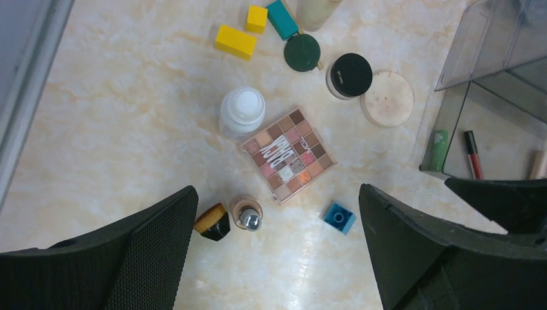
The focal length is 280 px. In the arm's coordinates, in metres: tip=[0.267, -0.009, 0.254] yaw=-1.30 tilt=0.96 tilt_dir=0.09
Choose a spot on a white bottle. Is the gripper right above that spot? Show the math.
White bottle: at (244, 106)
Spot straight below the gripper: (235, 180)
Error right in the image ≈ -0.009 m, after correcting for the viewing angle (in raw pixels, the point is right of the landing spot)
Error up in the image ≈ 0.066 m
Image right, in the arm's axes = (cos(yaw), sin(yaw)) = (cos(-1.30), sin(-1.30)) = (0.267, -0.964)
Image up, in the arm's axes = (-sin(yaw), cos(yaw)) = (0.964, 0.267)
Move = error right × image right + error up × image up = -0.009 × (0.267, -0.964) + 0.066 × (0.964, 0.267) = (0.061, 0.026) m
Goal = tip + move = (0.267, -0.009) + (0.061, 0.026) = (0.328, 0.017) m
Length of the move = √(0.061² + 0.026²) = 0.066 m
Lined up (within 0.02 m)? 0.066 ≥ 0.02, so no
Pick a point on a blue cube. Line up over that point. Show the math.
Blue cube: at (340, 217)
Spot straight below the gripper: (235, 180)
Error right in the image ≈ 0.150 m
Error up in the image ≈ -0.055 m
Image right, in the arm's axes = (cos(yaw), sin(yaw)) = (cos(-1.30), sin(-1.30)) = (0.267, -0.964)
Image up, in the arm's axes = (-sin(yaw), cos(yaw)) = (0.964, 0.267)
Move = error right × image right + error up × image up = 0.150 × (0.267, -0.964) + (-0.055) × (0.964, 0.267) = (-0.013, -0.159) m
Goal = tip + move = (0.267, -0.009) + (-0.013, -0.159) = (0.254, -0.168) m
Length of the move = √((-0.013)² + (-0.159)²) = 0.160 m
Lined up already (within 0.02 m)? 0.160 ≥ 0.02, so no
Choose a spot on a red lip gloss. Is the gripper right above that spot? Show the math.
Red lip gloss: at (467, 135)
Spot straight below the gripper: (235, 180)
Error right in the image ≈ 0.376 m
Error up in the image ≈ 0.071 m
Image right, in the arm's axes = (cos(yaw), sin(yaw)) = (cos(-1.30), sin(-1.30)) = (0.267, -0.964)
Image up, in the arm's axes = (-sin(yaw), cos(yaw)) = (0.964, 0.267)
Move = error right × image right + error up × image up = 0.376 × (0.267, -0.964) + 0.071 × (0.964, 0.267) = (0.169, -0.344) m
Goal = tip + move = (0.267, -0.009) + (0.169, -0.344) = (0.436, -0.353) m
Length of the move = √(0.169² + (-0.344)²) = 0.383 m
Lined up (within 0.02 m)? 0.383 ≥ 0.02, so no
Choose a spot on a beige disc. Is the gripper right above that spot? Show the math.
Beige disc: at (388, 98)
Spot straight below the gripper: (235, 180)
Error right in the image ≈ 0.229 m
Error up in the image ≈ 0.123 m
Image right, in the arm's axes = (cos(yaw), sin(yaw)) = (cos(-1.30), sin(-1.30)) = (0.267, -0.964)
Image up, in the arm's axes = (-sin(yaw), cos(yaw)) = (0.964, 0.267)
Move = error right × image right + error up × image up = 0.229 × (0.267, -0.964) + 0.123 × (0.964, 0.267) = (0.180, -0.188) m
Goal = tip + move = (0.267, -0.009) + (0.180, -0.188) = (0.447, -0.197) m
Length of the move = √(0.180² + (-0.188)²) = 0.260 m
Lined up (within 0.02 m)? 0.260 ≥ 0.02, so no
